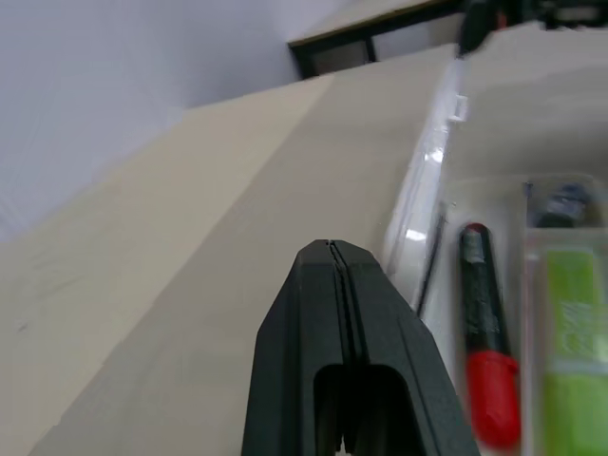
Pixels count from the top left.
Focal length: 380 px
1. From the camera's point of view, is the surface at (509, 316) or the surface at (308, 278) farther away?
the surface at (509, 316)
2. closer to camera: the surface at (132, 311) or the surface at (440, 358)?
the surface at (440, 358)
3. Estimate how far from the lens the surface at (256, 189) is. No need to be exact.
41 centimeters
4. depth of the surface at (473, 369)
No need to be exact.
16 centimeters
5. For this image, determine the depth of the surface at (215, 226). No need to be exact.
37 centimeters
